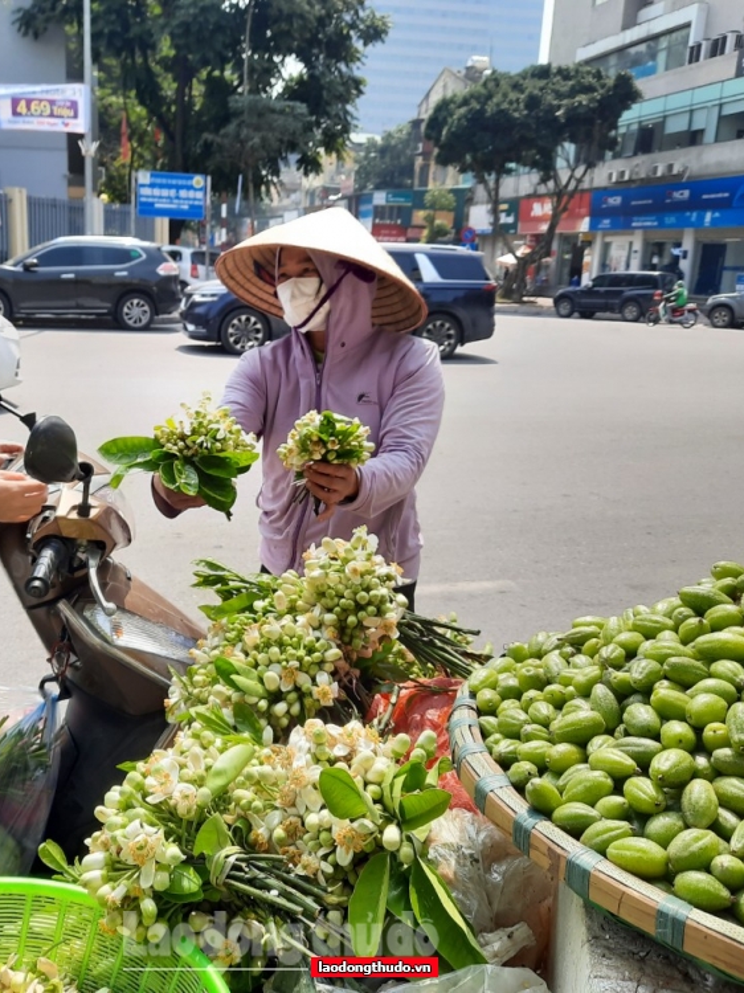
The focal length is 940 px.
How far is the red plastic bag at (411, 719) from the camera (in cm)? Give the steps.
Edges: (450, 677), (450, 806)
Physical size ≈ 25.0 cm
Size in pixels = 806 - 677 = 129 px
Depth = focal length × physical size / size in pixels = 940 × 25.0 / 129 = 182.2 cm
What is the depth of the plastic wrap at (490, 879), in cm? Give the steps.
Edges: (447, 811), (542, 968)
Physical size ≈ 28.0 cm
Size in pixels = √((542 - 447)² + (968 - 811)²) = 184 px
Depth = focal length × physical size / size in pixels = 940 × 28.0 / 184 = 143.0 cm
